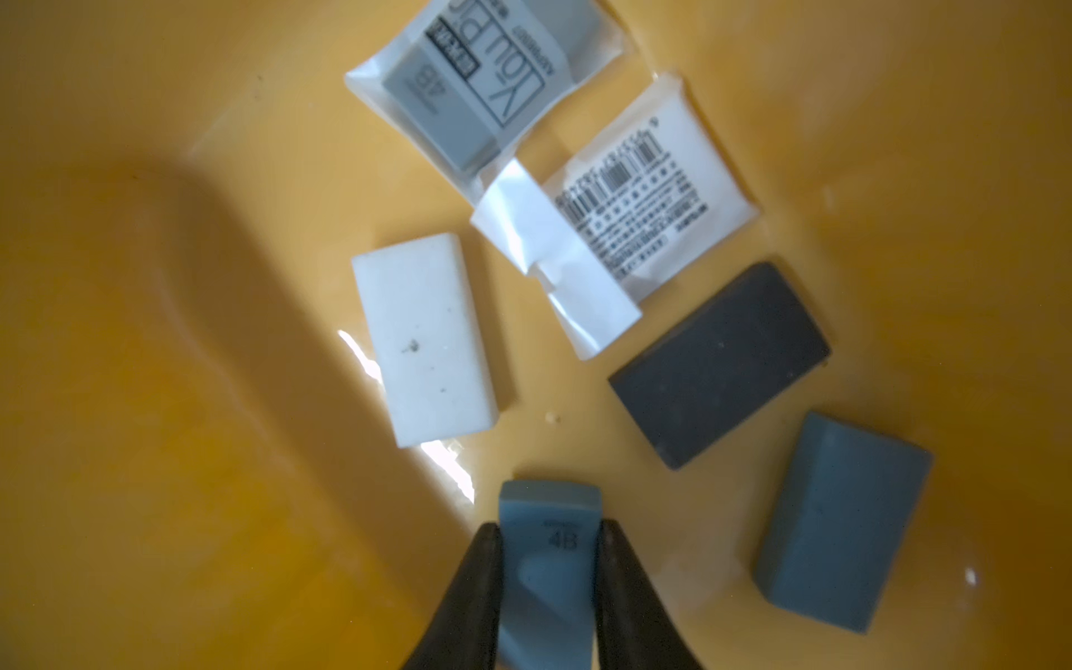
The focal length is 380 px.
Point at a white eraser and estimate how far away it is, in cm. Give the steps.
Pixel: (426, 340)
Endpoints: (375, 353), (479, 328)
Apparent span = sqrt((479 - 375)**2 + (353 - 328)**2) = 107 px
Actual span ~ 2.5 cm
Depth = focal length * actual span / apparent span = 380 * 2.5 / 107 = 8.9 cm
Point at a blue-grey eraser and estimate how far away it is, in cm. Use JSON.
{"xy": [549, 505], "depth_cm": 8.7}
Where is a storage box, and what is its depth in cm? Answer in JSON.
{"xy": [175, 406], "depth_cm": 8.3}
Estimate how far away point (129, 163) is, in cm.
8.6
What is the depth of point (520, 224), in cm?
8.4
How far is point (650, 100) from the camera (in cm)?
8.3
